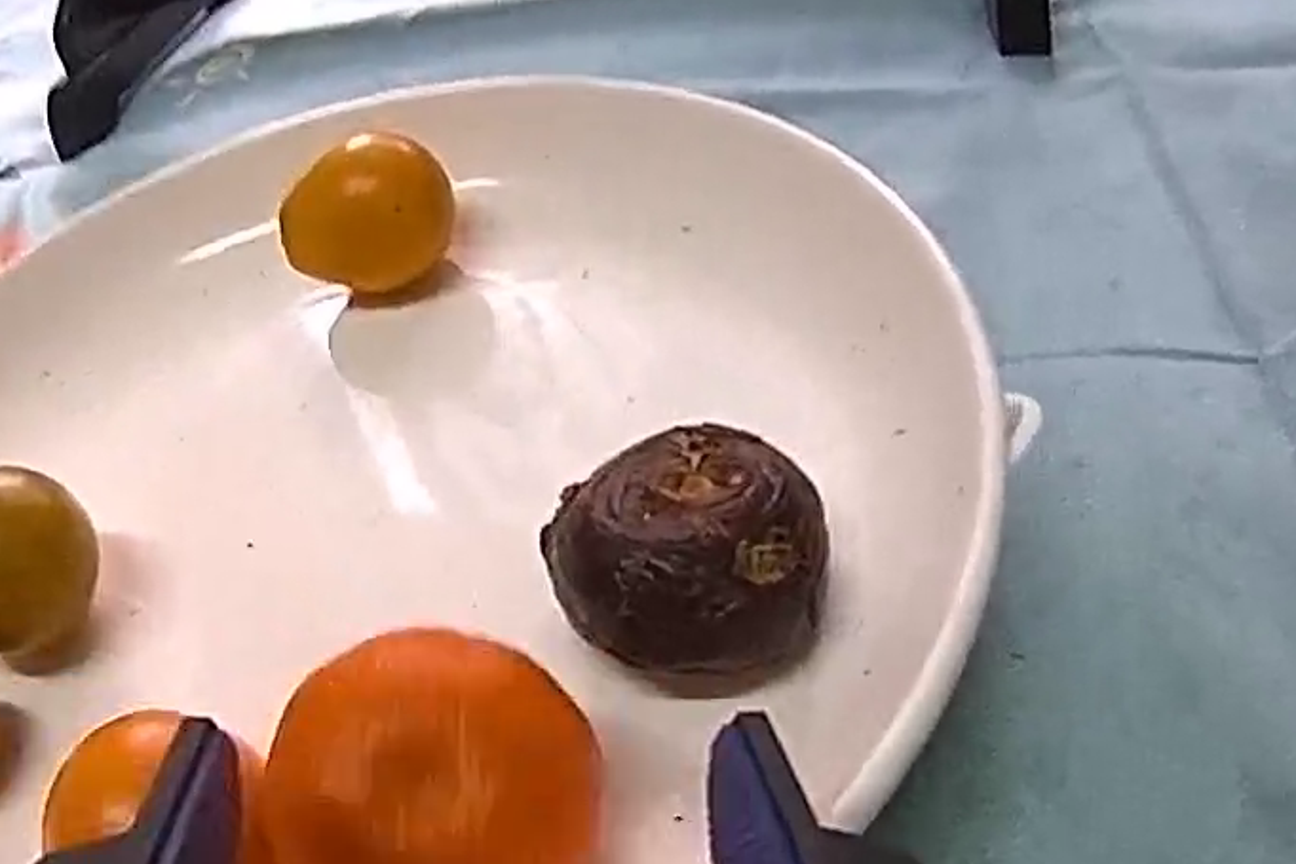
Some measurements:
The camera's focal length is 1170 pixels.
[request] width of the wrinkled dark-brown fruit located at 683,559 more than 6 centimeters?
A) No
B) Yes
[reply] A
[request] Which way must the white plate located at 303,473 move to reach the wrinkled dark-brown fruit located at 683,559, left or right?
A) right
B) left
[reply] A
